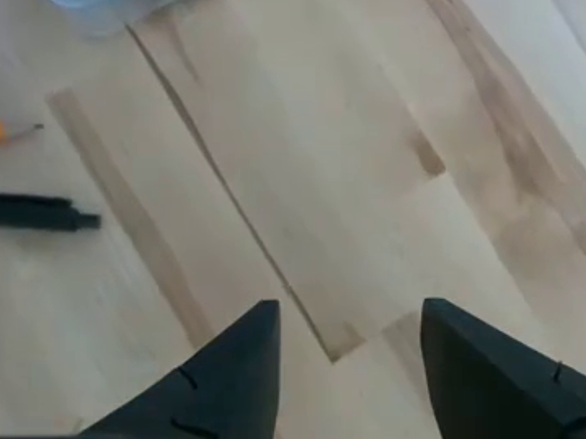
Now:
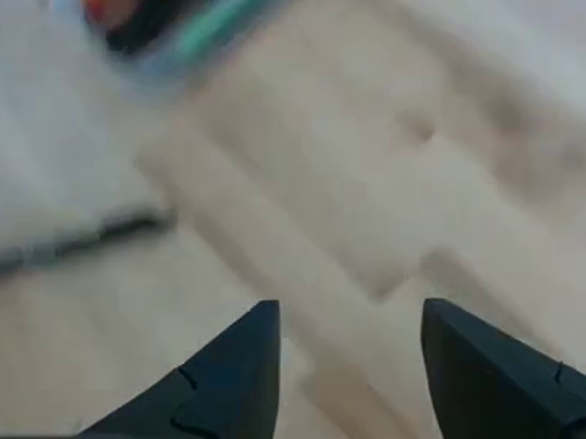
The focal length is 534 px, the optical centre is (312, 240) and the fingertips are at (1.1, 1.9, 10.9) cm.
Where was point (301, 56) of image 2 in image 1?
[303, 19]
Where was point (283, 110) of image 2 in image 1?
[265, 88]
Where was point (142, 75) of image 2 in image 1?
out of view
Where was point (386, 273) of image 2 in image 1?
[341, 336]
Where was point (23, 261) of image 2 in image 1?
out of view
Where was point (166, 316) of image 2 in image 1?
[68, 333]
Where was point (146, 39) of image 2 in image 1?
out of view
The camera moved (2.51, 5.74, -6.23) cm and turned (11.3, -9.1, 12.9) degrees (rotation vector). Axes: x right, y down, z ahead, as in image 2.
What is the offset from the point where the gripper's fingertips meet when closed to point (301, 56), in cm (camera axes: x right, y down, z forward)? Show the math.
Match in image 1: (303, 19)
Lens distortion: small
Without the rotation = (303, 19) rotated by (-11.3, 9.1, -12.9) degrees = (351, 131)
Disparity in y = 131 - 56 = 75 px
Pixels from centre = 131 - 240 = -109 px
Depth = (focal length · move down - pixels from centre · move ahead) / disparity = (534 · 5.74 - (-109) · (-6.23)) / 75 = (3065.16 - 679.07) / 75 = 2386.09 / 75 = 31.8 cm
Right of the camera = (x - centre x) · depth / focal length = (301 - 312) · 31.8 / 534 = -0.7 cm
Down from the camera = (y - centre y) · depth / focal length = (56 - 240) · 31.8 / 534 = -11.0 cm
Offset = (right, down, depth) - fingertips = (-0.7, -11.0, 31.8) - (1.1, 1.9, 10.9) = (-1.8, -12.9, 20.9) cm
Between the fingers? no
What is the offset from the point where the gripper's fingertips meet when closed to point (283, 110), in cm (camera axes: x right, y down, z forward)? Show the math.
Match in image 1: (265, 88)
Lens distortion: small
Without the rotation = (265, 88) rotated by (-11.3, 9.1, -12.9) degrees = (330, 201)
Disparity in y = 201 - 110 = 91 px
Pixels from centre = 201 - 240 = -39 px
Depth = (focal length · move down - pixels from centre · move ahead) / disparity = (534 · 5.74 - (-39) · (-6.23)) / 91 = (3065.16 - 242.97) / 91 = 2822.19 / 91 = 31.0 cm
Right of the camera = (x - centre x) · depth / focal length = (283 - 312) · 31.0 / 534 = -1.7 cm
Down from the camera = (y - centre y) · depth / focal length = (110 - 240) · 31.0 / 534 = -7.5 cm
Offset = (right, down, depth) - fingertips = (-1.7, -7.5, 31.0) - (1.1, 1.9, 10.9) = (-2.8, -9.4, 20.1) cm
Between the fingers? no
